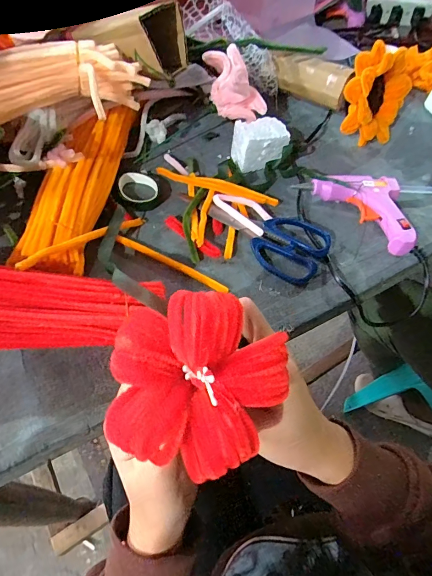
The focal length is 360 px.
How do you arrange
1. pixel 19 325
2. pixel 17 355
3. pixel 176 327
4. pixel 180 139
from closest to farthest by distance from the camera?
pixel 176 327
pixel 19 325
pixel 17 355
pixel 180 139

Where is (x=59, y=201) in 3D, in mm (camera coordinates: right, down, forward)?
(-152, -84, 359)

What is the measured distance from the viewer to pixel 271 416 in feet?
0.710

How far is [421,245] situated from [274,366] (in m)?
0.300

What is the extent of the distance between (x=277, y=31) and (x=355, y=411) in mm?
927

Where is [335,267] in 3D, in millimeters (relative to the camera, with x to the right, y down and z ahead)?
(127, -22, 375)

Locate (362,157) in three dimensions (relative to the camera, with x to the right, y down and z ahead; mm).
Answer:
(195, -173, 473)

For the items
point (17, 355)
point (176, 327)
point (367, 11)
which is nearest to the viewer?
point (176, 327)

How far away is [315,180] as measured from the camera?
410 millimetres

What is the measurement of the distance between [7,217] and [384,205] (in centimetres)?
41.2

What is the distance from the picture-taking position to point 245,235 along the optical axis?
1.287 feet

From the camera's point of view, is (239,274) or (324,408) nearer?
(239,274)

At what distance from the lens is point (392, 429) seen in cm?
98.0

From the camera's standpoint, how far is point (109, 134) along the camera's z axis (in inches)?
16.75

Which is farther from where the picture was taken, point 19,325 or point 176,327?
point 19,325

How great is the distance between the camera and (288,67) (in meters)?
0.497

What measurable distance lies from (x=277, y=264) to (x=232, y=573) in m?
0.315

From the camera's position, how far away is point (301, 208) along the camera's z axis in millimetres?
421

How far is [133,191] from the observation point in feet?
1.411

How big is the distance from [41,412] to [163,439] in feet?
0.504

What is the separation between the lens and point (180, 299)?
193mm

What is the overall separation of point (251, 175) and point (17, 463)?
15.09 inches

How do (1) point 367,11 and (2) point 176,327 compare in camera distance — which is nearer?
(2) point 176,327
